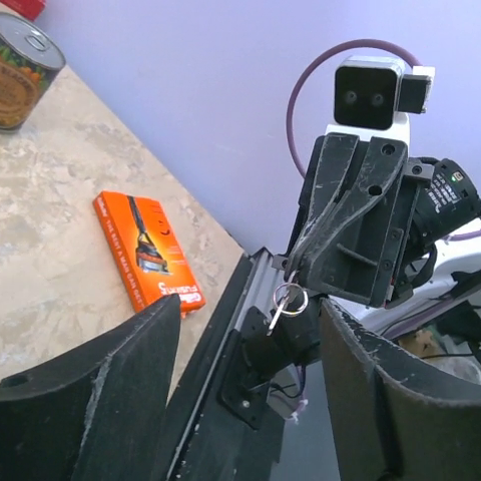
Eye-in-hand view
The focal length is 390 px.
1. Is the orange razor box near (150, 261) to the gripper's left or to its right?
left
2. Is the orange razor box still farther away than 0.4m along the line the tool tip is pointing? (yes/no)
No.
